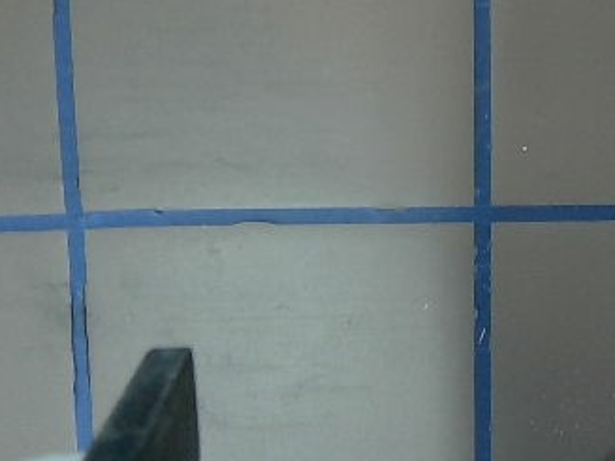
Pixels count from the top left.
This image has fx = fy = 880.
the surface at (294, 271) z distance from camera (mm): 522
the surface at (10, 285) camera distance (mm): 544
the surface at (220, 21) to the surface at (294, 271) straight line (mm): 150
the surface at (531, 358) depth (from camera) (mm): 514
